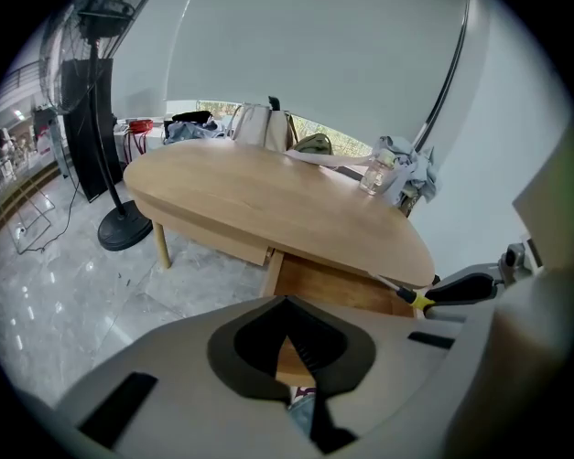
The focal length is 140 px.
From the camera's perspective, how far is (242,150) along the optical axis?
0.467 meters

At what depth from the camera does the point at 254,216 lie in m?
0.221

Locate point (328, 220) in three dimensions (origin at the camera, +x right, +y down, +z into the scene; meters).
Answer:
(0.083, -0.018, 0.273)

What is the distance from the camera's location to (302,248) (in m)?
0.201

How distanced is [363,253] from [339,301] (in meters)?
0.118

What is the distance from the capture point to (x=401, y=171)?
0.471m

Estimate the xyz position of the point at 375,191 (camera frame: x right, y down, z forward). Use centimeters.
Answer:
(37.4, -16.0, 51.7)

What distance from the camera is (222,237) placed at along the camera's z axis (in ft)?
0.872

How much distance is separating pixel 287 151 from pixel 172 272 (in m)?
0.741

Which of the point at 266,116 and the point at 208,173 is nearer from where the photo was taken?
the point at 208,173

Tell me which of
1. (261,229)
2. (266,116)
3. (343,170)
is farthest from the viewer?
(343,170)

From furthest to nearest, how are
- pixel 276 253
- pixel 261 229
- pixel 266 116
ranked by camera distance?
pixel 266 116, pixel 276 253, pixel 261 229

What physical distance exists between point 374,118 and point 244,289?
113.5cm

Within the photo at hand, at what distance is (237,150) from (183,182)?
0.300 metres

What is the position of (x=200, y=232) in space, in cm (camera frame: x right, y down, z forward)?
(-18.8, 0.7, 27.0)

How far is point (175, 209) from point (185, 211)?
0.025m

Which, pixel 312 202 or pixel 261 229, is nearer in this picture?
pixel 261 229

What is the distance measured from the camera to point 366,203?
42.1 centimetres

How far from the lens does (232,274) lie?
0.579 metres

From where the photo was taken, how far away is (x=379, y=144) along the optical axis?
0.586 metres

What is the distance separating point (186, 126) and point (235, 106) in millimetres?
315

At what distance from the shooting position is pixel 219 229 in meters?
0.205

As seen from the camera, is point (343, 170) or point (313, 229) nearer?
point (313, 229)
